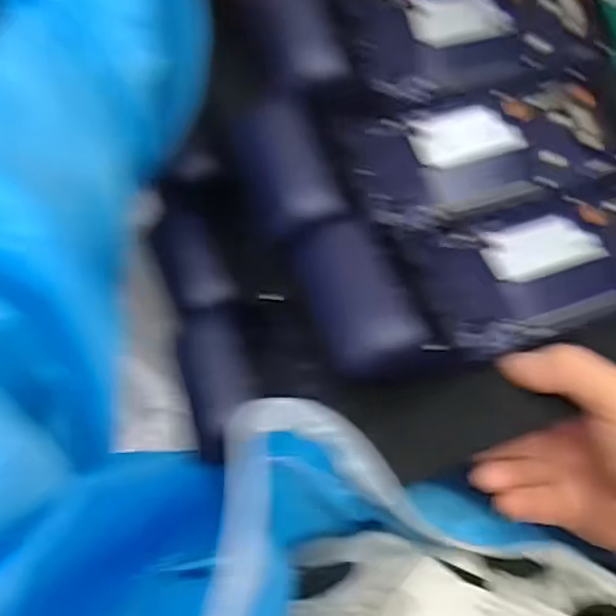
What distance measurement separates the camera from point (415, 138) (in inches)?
15.32

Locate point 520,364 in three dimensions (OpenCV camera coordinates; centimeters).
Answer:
(10.2, 2.7, 30.9)

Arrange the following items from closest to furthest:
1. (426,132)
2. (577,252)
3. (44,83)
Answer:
(44,83)
(577,252)
(426,132)

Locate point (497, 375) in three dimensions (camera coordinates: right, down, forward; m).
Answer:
(0.094, 0.034, 0.318)

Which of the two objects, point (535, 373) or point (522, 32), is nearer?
point (535, 373)

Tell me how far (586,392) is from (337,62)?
0.217m

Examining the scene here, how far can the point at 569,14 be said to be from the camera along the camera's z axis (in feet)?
1.401

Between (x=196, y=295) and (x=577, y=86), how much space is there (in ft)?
0.872

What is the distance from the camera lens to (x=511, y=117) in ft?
1.292

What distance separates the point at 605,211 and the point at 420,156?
0.109m

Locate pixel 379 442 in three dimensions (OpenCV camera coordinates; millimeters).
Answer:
(35, 66, 315)

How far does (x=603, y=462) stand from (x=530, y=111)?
21.4 cm

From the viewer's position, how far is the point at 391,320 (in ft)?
0.937

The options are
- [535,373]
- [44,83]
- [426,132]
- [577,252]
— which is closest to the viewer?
[44,83]

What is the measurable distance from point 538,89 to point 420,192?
0.355ft

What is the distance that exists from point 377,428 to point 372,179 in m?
0.142

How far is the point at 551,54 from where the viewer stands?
1.359 ft

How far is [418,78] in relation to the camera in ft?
1.329

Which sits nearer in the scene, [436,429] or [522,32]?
[436,429]

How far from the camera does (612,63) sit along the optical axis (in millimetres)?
413

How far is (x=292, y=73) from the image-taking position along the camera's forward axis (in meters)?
0.349

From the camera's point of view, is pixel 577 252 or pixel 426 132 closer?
pixel 577 252

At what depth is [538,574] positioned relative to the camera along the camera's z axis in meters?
0.308
